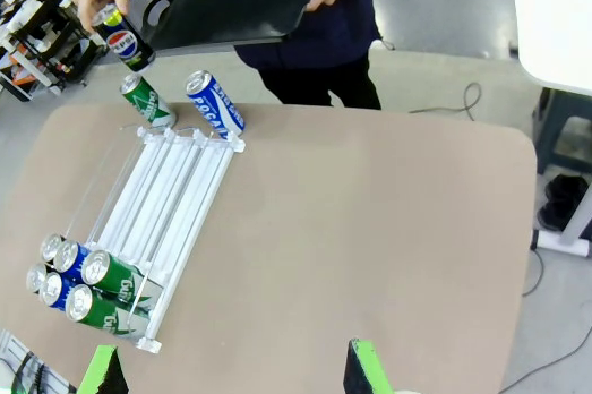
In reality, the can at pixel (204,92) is 5.3 centimetres wide.
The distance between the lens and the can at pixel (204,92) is 62.4 centimetres.
